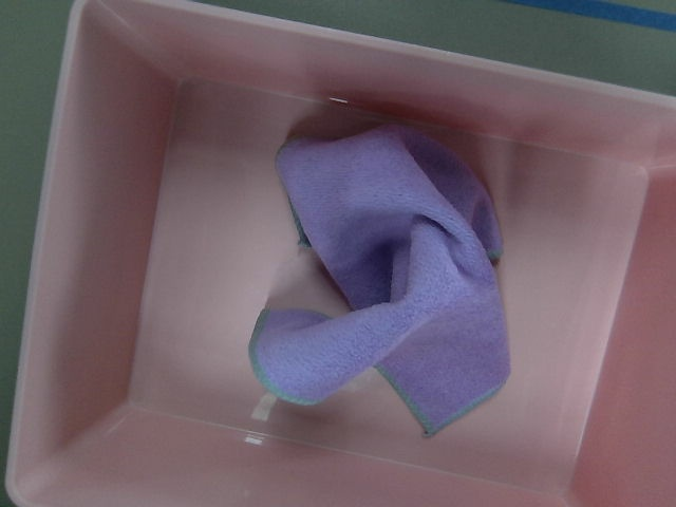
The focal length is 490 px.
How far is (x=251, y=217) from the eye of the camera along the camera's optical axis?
1.024 ft

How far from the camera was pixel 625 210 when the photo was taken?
30.5 cm

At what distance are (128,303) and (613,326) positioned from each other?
306 mm

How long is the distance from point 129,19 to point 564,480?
37.0cm

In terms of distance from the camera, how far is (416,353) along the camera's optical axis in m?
0.294

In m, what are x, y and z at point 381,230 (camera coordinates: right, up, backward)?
(0.022, 0.011, -0.257)

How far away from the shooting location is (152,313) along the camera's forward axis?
1.049 ft

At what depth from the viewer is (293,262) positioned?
0.314 m

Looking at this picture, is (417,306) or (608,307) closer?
(417,306)

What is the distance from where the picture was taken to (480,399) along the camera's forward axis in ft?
0.998

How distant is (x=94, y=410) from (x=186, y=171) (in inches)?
6.09

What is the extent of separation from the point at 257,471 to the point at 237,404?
4.7 cm

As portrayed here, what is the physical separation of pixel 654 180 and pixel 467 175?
0.118 meters

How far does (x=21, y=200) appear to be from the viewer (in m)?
0.320

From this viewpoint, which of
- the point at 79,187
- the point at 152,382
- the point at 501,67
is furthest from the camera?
the point at 152,382

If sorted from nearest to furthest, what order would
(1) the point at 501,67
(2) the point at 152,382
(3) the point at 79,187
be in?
(1) the point at 501,67 < (3) the point at 79,187 < (2) the point at 152,382

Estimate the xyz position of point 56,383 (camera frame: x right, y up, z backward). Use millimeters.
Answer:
(-144, -67, -249)

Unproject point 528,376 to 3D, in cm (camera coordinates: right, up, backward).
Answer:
(12.3, -8.1, -31.6)

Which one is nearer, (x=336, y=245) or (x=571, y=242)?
(x=336, y=245)

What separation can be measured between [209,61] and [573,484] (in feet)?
1.142

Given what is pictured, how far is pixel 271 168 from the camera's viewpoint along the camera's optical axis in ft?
1.014

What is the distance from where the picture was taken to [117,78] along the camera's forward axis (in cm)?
24.5
